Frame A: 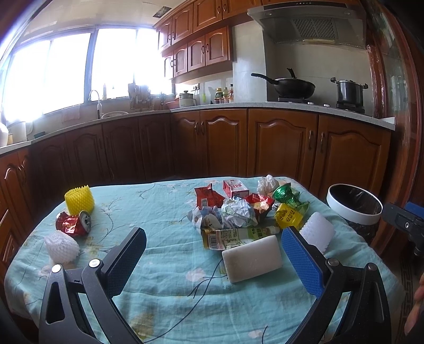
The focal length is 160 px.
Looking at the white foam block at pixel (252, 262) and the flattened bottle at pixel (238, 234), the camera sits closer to the white foam block.
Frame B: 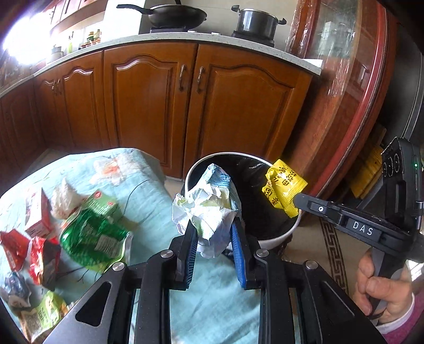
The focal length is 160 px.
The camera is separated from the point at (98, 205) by 0.189m.
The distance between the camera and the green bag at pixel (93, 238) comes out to 0.146m.
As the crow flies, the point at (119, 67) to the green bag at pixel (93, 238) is 0.744m.
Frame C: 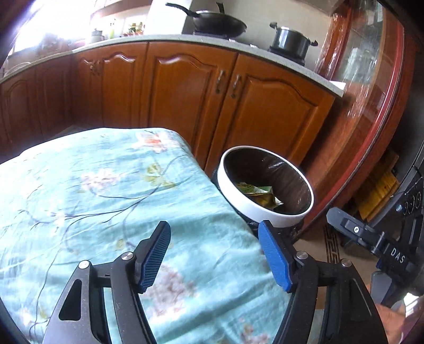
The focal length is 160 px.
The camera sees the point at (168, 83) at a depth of 0.700m.
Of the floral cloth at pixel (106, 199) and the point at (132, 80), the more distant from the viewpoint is the point at (132, 80).
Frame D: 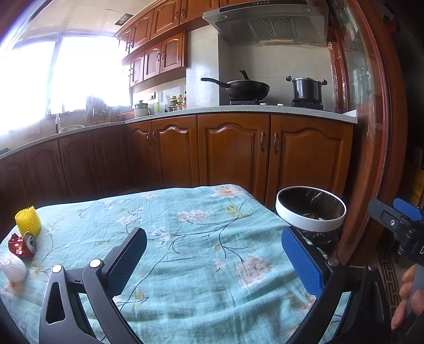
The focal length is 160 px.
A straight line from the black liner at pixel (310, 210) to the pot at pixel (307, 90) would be 0.794m long.
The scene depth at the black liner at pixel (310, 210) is 0.456m.
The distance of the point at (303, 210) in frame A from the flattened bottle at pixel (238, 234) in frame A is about 0.167m.
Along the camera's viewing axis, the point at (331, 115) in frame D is 0.599m out.
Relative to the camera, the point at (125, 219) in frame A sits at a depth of 0.391m.
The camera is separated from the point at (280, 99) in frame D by 1.222m.
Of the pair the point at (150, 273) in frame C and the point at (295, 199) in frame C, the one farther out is the point at (295, 199) in frame C.
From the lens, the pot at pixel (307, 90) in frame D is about 0.815m away.
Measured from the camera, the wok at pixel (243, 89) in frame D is 0.969m away.
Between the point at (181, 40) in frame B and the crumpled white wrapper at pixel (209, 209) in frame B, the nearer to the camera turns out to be the crumpled white wrapper at pixel (209, 209) in frame B.
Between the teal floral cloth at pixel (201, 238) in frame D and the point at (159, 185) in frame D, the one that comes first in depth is the teal floral cloth at pixel (201, 238) in frame D.
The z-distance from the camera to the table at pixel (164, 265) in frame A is 0.265m.
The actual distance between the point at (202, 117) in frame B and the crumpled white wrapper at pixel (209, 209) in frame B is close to 0.627m.
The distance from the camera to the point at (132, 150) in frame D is 1.436m.
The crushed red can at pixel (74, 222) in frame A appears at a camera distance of 0.292m.
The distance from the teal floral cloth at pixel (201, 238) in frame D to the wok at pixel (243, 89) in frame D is 0.989m.
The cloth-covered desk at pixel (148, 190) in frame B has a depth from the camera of 0.284m.
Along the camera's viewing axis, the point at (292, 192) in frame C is 0.357m out.
